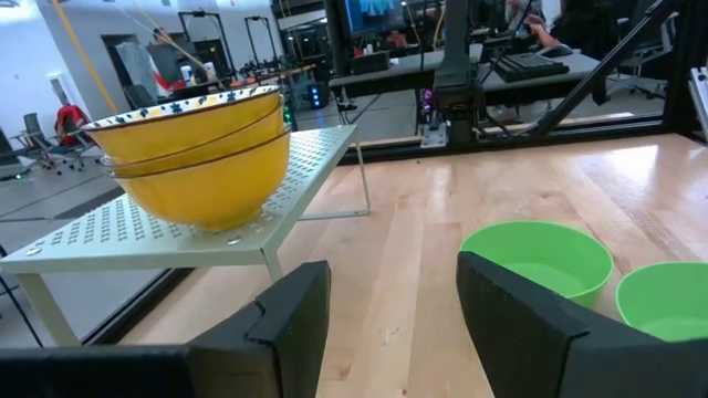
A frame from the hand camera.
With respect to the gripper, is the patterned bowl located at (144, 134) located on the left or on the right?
Left.
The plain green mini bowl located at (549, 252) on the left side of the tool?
No.
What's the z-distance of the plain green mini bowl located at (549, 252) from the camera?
345 mm.
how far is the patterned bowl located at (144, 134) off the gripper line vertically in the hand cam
26 mm up.
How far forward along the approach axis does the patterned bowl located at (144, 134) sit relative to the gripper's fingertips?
86 mm.
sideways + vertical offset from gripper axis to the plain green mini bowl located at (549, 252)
175 mm right; 108 mm down.
